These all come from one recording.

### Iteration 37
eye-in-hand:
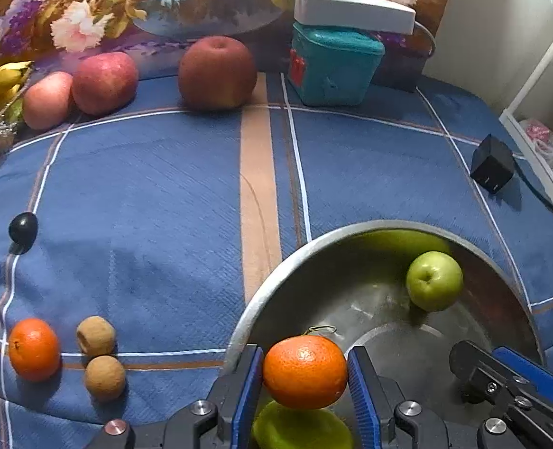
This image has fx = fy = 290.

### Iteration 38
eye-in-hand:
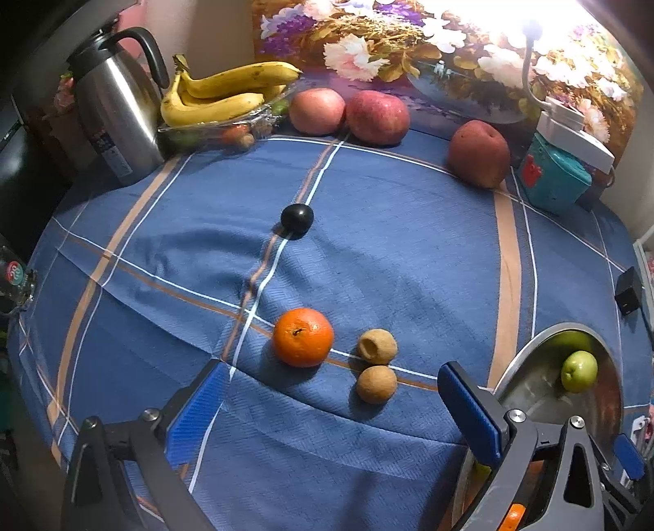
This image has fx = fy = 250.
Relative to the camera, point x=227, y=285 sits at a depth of 7.8 inches.
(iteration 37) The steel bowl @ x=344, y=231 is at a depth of 6.6 inches.
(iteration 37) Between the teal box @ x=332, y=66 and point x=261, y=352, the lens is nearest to point x=261, y=352.
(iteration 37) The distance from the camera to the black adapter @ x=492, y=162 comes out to 9.5 inches.
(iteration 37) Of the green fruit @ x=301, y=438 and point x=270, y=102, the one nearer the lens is the green fruit @ x=301, y=438.
